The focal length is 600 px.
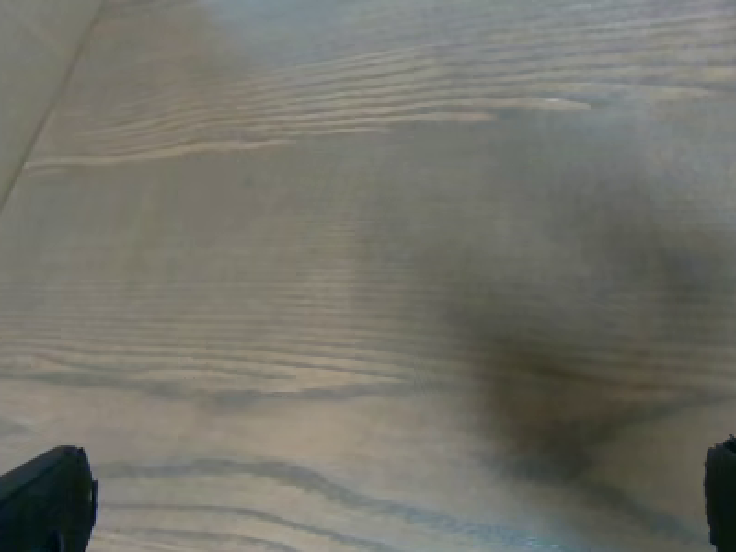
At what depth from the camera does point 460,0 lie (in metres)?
0.456

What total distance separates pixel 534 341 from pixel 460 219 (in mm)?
93

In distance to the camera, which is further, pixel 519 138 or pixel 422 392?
pixel 519 138

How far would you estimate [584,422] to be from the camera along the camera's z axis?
29.2 centimetres

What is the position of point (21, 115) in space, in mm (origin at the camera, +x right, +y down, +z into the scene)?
(-325, -152, 584)

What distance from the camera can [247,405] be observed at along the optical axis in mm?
373

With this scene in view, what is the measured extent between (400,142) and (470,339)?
0.513ft

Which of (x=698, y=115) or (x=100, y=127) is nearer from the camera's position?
(x=698, y=115)

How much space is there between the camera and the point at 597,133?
0.357 meters

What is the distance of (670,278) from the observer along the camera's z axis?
30.3 cm

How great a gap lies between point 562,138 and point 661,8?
12.0 centimetres

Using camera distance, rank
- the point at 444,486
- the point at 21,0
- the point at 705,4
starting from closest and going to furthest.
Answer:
1. the point at 444,486
2. the point at 705,4
3. the point at 21,0

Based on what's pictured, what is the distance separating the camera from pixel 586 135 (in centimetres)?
36.0

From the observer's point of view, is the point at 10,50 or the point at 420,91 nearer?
the point at 420,91

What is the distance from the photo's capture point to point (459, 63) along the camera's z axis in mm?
427

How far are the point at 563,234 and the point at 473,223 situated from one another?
0.056 m

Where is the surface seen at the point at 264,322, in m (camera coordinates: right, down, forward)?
(-0.066, 0.030, 0.394)

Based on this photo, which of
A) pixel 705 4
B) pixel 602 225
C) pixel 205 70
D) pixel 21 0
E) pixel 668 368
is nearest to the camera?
pixel 668 368

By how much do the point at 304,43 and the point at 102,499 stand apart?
37.2cm

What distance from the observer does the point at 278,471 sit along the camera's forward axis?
13.63 inches

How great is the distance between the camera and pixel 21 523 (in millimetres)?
82

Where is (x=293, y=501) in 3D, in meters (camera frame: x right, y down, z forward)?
(-0.040, 0.124, 0.336)

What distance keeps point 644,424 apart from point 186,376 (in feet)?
0.913
